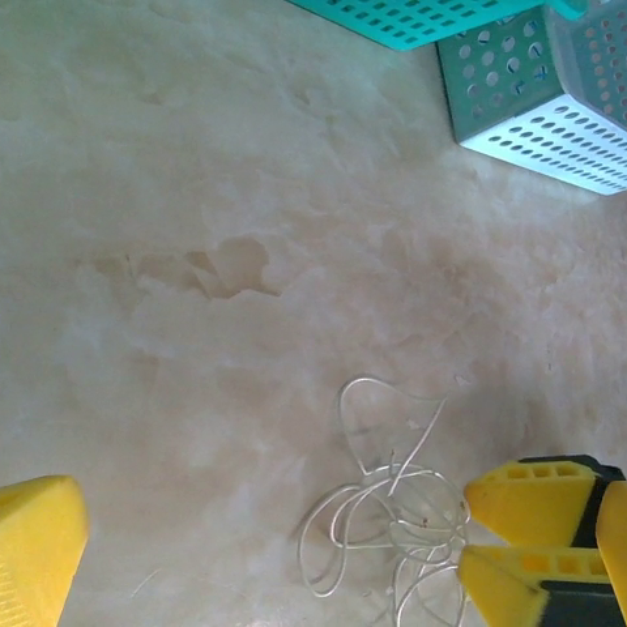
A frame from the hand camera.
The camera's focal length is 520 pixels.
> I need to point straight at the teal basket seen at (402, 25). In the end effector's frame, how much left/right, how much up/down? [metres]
Move 0.035 m right and 0.094 m up.
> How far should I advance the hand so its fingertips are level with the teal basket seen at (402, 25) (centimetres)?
About 26.9 cm.
